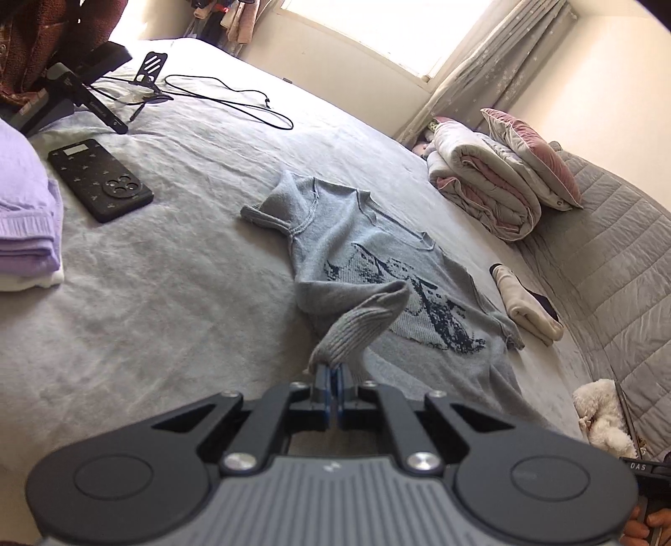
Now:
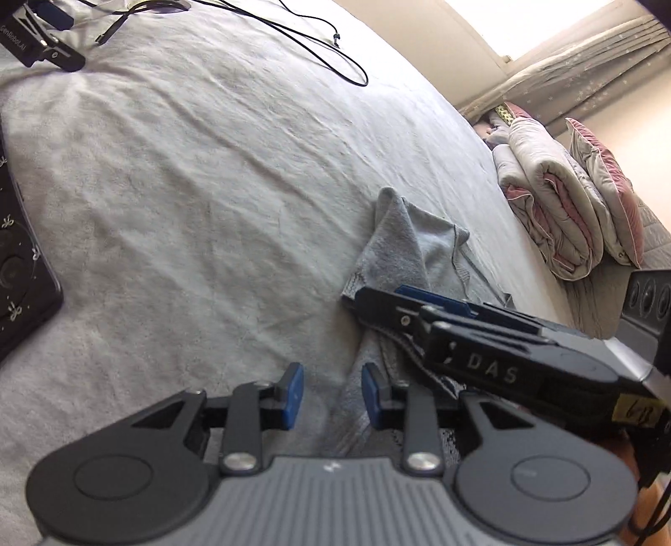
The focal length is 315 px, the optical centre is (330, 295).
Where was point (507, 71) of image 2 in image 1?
[429, 89]
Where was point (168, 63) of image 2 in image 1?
[172, 129]
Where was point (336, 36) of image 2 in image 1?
[267, 100]
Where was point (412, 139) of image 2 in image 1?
[329, 154]
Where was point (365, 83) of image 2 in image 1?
[291, 127]
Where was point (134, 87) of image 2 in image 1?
[161, 138]
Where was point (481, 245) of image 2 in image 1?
[394, 207]
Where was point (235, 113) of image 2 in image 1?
[212, 148]
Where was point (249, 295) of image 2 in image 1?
[229, 203]
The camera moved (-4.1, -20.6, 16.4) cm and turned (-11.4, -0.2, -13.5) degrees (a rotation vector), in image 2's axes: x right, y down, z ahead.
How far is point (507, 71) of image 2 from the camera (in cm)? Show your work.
Match in image 1: (429, 89)
Lens distortion: too large to triangulate
Estimated depth ≈ 157.0 cm
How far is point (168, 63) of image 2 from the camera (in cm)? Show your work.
Match in image 1: (172, 129)
Lens distortion: too large to triangulate
Estimated depth ≈ 18.7 cm
